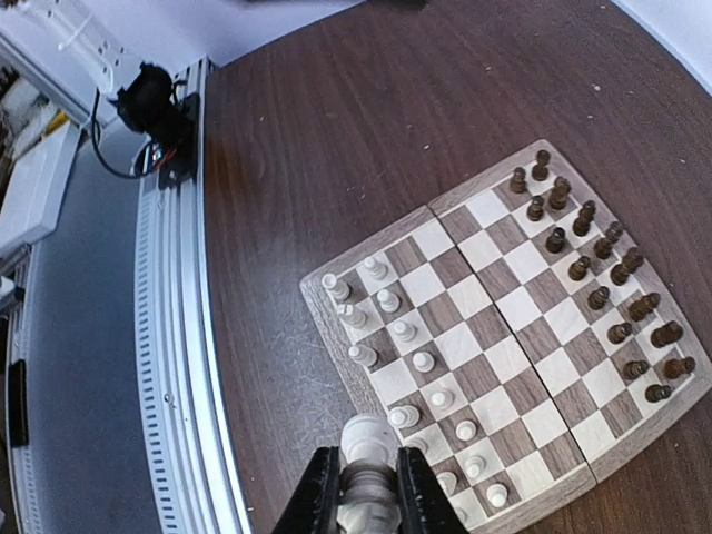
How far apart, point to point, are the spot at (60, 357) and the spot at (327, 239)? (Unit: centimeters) About 48.4 cm.
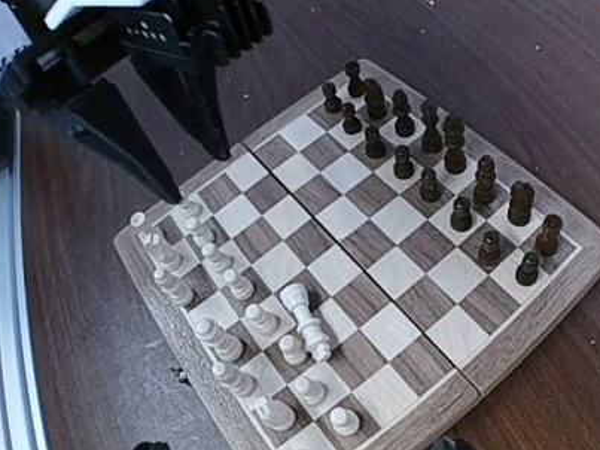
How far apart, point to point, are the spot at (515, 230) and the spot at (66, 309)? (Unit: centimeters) About 38.5 cm.
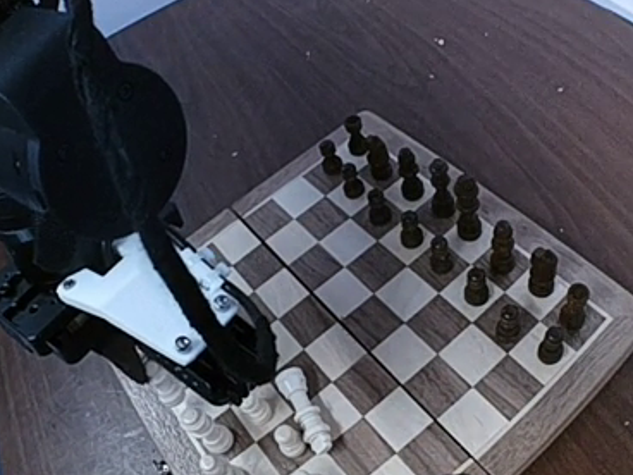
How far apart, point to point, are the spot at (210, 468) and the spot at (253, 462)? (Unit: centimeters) About 2.7 cm.
